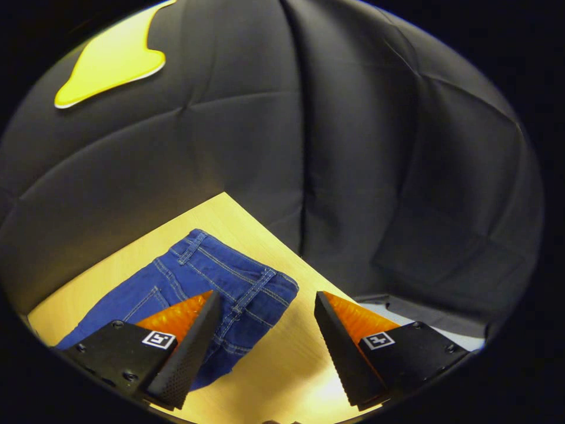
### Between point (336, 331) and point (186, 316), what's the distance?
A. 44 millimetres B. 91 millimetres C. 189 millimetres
B.

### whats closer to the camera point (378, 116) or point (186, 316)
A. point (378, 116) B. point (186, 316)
B.

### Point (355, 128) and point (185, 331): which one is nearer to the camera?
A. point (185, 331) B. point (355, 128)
A.

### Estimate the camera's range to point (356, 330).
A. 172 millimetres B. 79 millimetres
B.

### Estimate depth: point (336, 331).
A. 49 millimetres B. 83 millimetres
B.

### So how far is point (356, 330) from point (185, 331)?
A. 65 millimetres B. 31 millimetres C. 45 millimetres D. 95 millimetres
D.

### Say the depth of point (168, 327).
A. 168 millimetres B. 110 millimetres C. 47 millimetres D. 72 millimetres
D.

